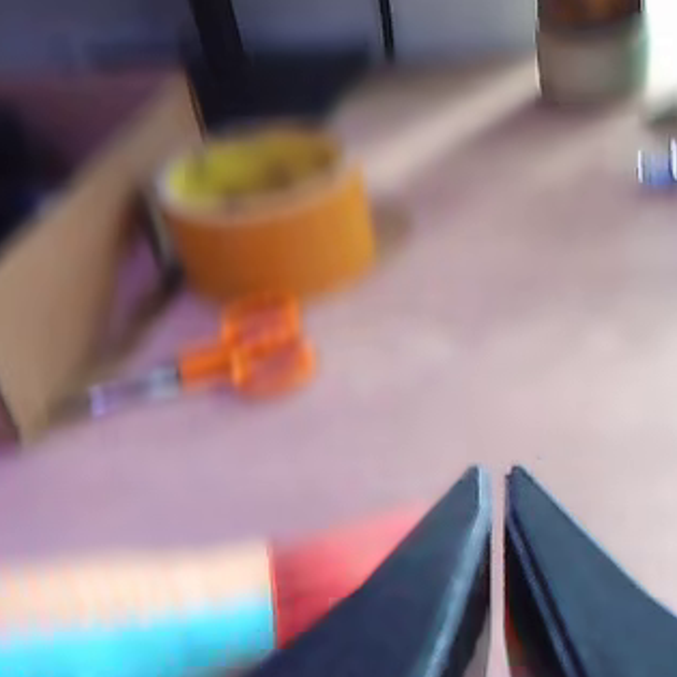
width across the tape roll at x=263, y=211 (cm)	8
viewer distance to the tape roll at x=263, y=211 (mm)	393
